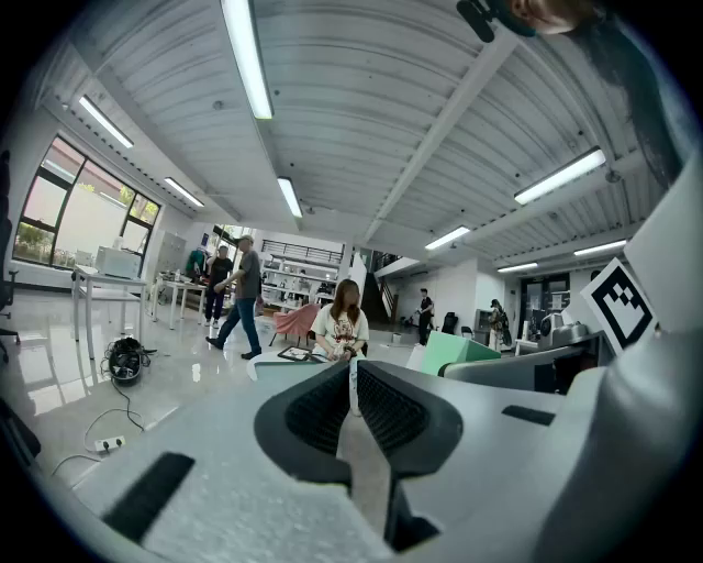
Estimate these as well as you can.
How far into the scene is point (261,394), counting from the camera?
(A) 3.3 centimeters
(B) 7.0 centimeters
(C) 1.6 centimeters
B
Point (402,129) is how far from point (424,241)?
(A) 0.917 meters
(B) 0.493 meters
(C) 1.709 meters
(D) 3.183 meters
D
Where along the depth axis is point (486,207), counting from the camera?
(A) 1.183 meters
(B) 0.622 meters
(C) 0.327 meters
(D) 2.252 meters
D
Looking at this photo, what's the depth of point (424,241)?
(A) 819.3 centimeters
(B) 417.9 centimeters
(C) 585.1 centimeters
B
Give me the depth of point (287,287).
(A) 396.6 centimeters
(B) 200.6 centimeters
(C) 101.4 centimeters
A
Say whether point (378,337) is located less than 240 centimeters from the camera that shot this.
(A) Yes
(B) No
B
